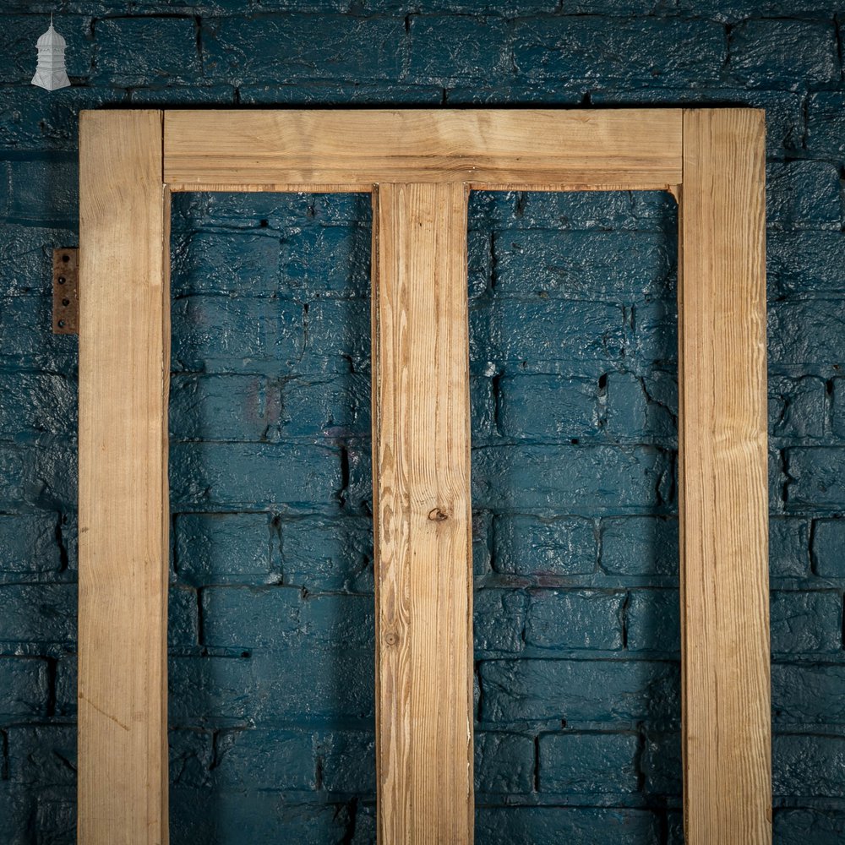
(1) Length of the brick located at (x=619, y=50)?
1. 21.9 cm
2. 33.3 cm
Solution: 1.
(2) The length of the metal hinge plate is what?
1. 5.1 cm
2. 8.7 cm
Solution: 2.
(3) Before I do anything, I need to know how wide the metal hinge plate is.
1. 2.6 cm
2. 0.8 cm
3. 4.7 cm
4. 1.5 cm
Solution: 1.
